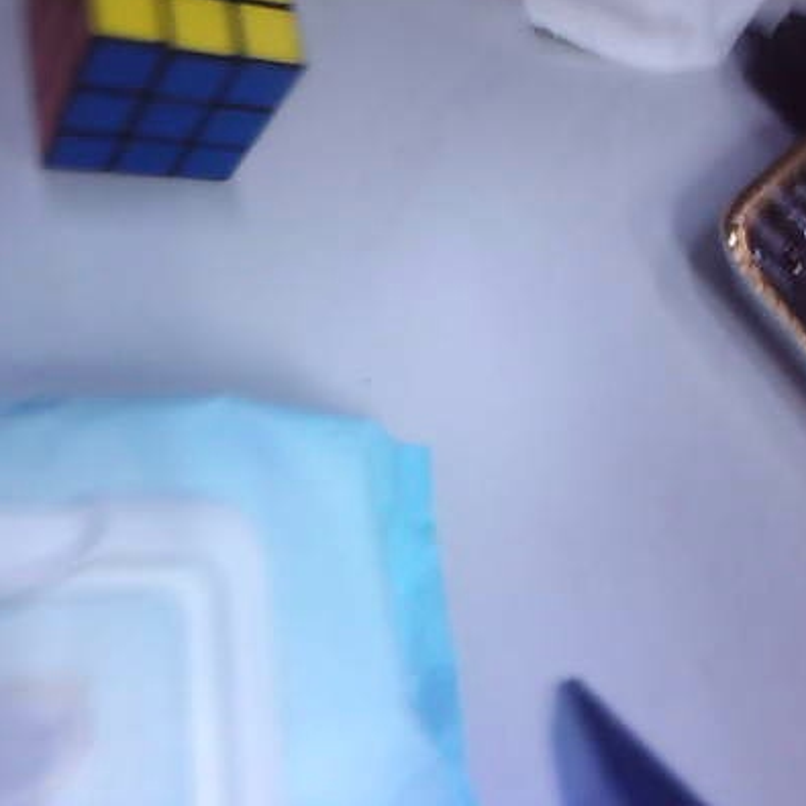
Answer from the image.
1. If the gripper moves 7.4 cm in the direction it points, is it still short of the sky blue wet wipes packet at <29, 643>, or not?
No.
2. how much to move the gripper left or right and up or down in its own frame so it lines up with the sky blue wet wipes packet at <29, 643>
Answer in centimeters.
Left 3.7 cm, down 4.9 cm.
